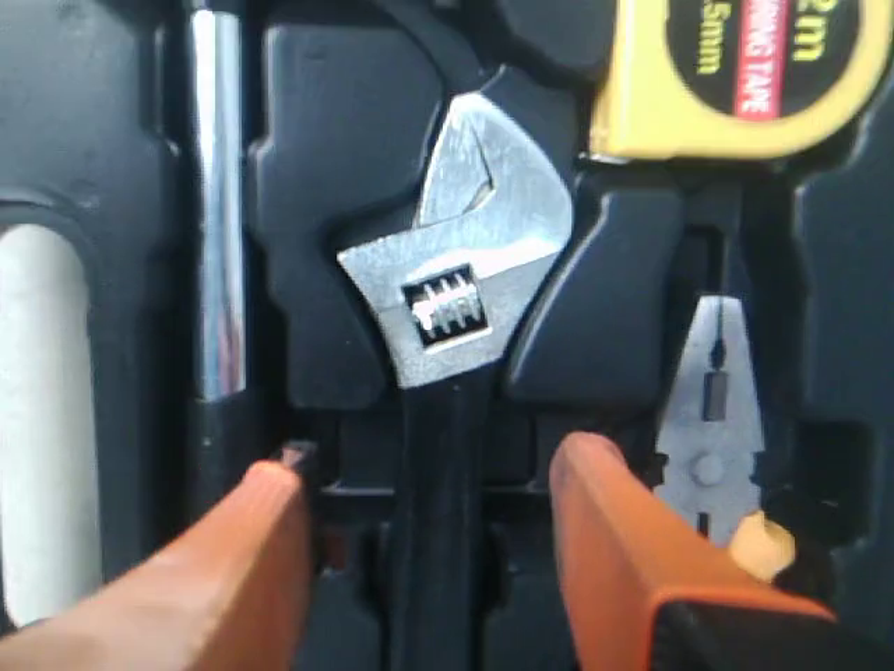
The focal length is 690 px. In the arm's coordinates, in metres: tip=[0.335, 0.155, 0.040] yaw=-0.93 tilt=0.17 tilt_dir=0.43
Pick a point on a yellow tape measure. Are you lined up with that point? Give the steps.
Yellow tape measure: pixel (742, 70)
Going straight down, the gripper lands at: (435, 428)
Gap right in the picture ≈ 0.057 m
Gap up in the picture ≈ 0.075 m
Picture right, in the arm's axes = (cos(yaw), sin(yaw)) = (cos(-0.93), sin(-0.93)) = (0.598, -0.802)
Picture up, in the arm's axes = (-sin(yaw), cos(yaw)) = (0.802, 0.598)
Move = gap right × picture right + gap up × picture up = 0.057 × (0.598, -0.802) + 0.075 × (0.802, 0.598) = (0.094, -0.001) m
Goal = tip + move = (0.335, 0.155) + (0.094, -0.001) = (0.429, 0.154) m
Length of the move = √(0.094² + (-0.001)²) = 0.094 m
Lined up (within 0.02 m)? 0.094 ≥ 0.02, so no
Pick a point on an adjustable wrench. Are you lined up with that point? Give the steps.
Adjustable wrench: pixel (453, 294)
Going straight down, the gripper lands at: (435, 428)
Gap right in the picture ≈ 0.003 m
Gap up in the picture ≈ 0.029 m
Picture right, in the arm's axes = (cos(yaw), sin(yaw)) = (cos(-0.93), sin(-0.93)) = (0.598, -0.802)
Picture up, in the arm's axes = (-sin(yaw), cos(yaw)) = (0.802, 0.598)
Move = gap right × picture right + gap up × picture up = 0.003 × (0.598, -0.802) + 0.029 × (0.802, 0.598) = (0.025, 0.015) m
Goal = tip + move = (0.335, 0.155) + (0.025, 0.015) = (0.360, 0.170) m
Length of the move = √(0.025² + 0.015²) = 0.029 m
Lined up (within 0.02 m)? 0.029 ≥ 0.02, so no
